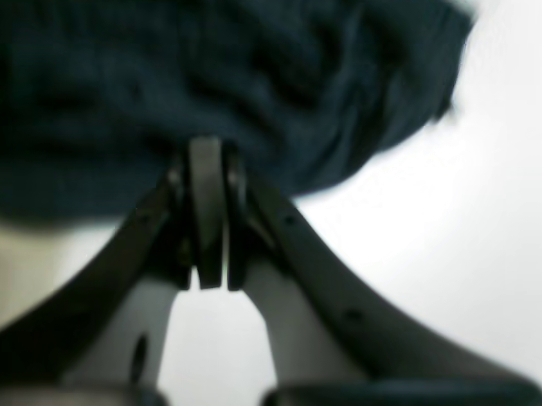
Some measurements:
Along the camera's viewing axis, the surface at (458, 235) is 24.5 centimetres out.
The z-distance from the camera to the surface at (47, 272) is 14.6 centimetres.
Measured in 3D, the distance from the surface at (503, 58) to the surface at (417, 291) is 19.9 centimetres.
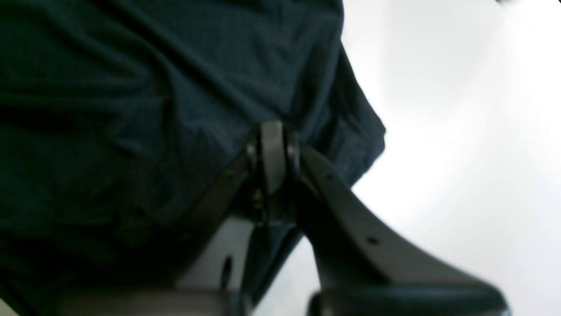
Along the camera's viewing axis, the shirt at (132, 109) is 14.9 centimetres out.
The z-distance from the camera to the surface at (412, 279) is 4.5 centimetres.
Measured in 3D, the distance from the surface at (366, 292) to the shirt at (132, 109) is 16.2 centimetres.
